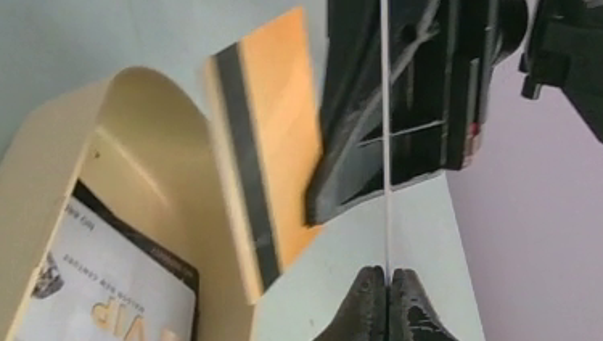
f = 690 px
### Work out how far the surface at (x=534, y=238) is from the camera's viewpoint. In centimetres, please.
92.8 cm

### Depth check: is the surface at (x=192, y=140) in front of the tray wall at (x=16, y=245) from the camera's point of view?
No

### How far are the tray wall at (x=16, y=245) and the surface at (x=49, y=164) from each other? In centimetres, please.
3.1 cm

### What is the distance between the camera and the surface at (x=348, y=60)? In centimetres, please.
27.3 cm

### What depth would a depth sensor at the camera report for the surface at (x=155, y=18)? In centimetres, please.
36.4 cm

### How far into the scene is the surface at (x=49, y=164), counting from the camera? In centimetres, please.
21.9 cm

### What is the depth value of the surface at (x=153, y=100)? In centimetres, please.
27.6 cm

